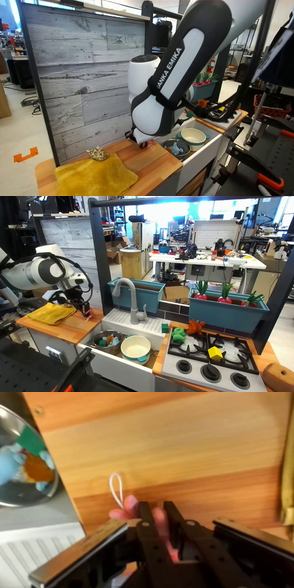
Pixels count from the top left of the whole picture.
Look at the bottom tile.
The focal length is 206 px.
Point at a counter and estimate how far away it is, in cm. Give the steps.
Pixel: (170, 445)
Opposite edges: (56, 465), (280, 465)
Apparent size = 280 − 56 = 224 px
Real size ≈ 17.2 cm
Depth = focal length × real size ÷ apparent size = 206 × 17.2 ÷ 224 = 15.8 cm
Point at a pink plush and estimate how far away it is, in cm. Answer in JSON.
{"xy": [160, 520], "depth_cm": 15.1}
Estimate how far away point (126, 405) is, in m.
0.142
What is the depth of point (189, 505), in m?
0.177
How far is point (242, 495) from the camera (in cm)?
16.6
